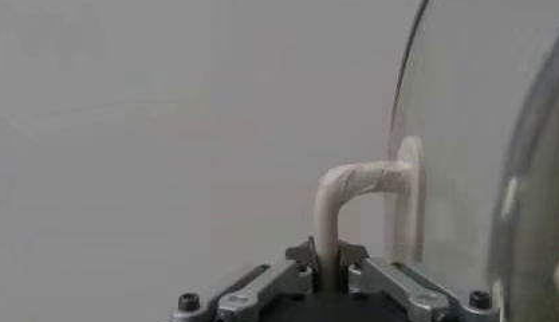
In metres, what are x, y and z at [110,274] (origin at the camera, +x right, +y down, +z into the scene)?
(-0.196, 0.131, 0.524)

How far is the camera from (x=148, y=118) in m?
0.533

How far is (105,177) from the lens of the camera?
1.751 ft

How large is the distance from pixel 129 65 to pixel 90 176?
0.142 metres

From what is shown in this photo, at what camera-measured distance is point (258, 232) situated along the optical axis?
0.514 m

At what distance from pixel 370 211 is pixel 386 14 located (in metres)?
0.235

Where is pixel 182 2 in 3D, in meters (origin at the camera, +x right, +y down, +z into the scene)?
(-0.118, -0.194, 0.539)

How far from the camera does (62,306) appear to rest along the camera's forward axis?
527 mm

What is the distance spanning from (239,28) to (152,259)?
291 mm

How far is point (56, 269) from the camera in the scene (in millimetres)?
531

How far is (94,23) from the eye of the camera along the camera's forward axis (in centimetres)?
54.8

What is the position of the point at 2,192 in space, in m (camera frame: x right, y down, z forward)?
(-0.336, 0.038, 0.546)

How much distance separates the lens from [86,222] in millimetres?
532

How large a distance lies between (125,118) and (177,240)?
15.9cm

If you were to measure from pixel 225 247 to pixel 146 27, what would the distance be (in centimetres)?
28.2

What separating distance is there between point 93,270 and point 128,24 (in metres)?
0.297

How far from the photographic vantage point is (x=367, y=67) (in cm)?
51.5

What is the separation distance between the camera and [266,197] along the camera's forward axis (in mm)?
516
